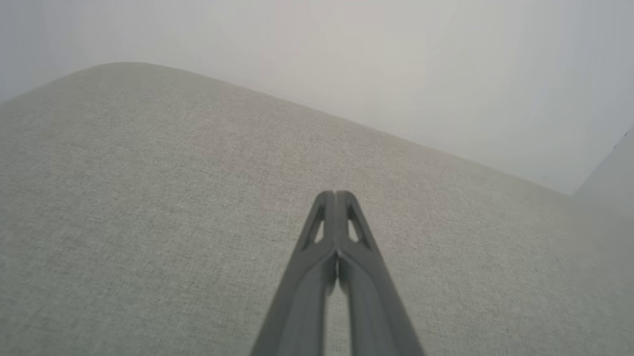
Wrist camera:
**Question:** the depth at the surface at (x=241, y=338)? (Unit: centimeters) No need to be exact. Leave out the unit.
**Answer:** 20

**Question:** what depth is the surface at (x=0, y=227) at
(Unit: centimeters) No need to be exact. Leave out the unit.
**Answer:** 21

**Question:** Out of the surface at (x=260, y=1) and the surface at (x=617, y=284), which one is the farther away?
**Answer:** surface at (x=260, y=1)

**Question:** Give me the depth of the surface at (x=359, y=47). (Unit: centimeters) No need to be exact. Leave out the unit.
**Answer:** 63

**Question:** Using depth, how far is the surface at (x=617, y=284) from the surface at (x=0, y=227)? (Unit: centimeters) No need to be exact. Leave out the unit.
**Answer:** 57

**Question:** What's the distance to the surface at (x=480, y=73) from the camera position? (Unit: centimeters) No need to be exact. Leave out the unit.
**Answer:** 62

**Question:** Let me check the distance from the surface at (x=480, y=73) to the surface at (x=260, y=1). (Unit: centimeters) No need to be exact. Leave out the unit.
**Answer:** 47

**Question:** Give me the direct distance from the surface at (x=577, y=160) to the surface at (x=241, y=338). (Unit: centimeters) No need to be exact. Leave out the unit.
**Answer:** 86

